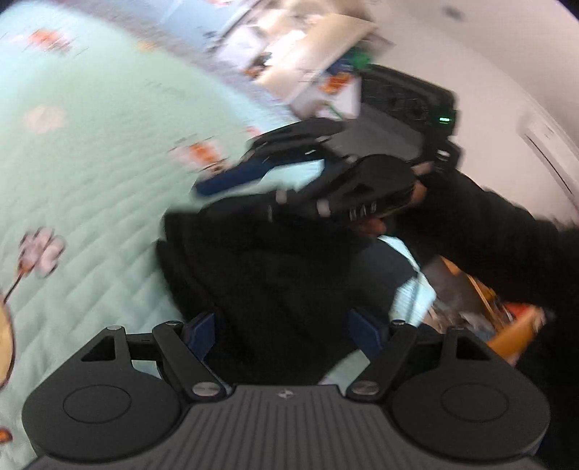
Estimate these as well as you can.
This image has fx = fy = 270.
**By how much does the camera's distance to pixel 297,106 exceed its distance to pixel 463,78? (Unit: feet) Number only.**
3.1

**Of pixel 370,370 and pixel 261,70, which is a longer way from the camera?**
pixel 261,70

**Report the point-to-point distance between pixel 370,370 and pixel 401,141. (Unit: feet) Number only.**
0.5

